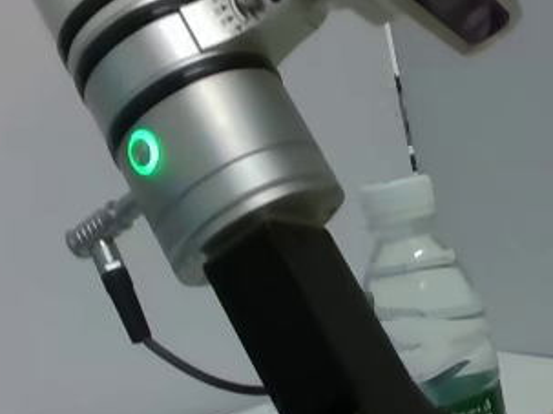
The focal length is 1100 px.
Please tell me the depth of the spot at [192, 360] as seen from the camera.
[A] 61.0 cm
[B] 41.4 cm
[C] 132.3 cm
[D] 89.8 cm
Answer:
D
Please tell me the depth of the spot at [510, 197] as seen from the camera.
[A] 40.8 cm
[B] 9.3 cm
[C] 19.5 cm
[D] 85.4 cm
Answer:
D
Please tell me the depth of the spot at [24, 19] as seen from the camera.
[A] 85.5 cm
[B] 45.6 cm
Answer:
A
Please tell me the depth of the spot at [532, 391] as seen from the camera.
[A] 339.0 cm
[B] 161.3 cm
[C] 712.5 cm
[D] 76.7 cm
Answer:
D
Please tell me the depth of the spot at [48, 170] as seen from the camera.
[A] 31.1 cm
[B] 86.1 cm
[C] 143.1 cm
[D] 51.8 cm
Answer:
B
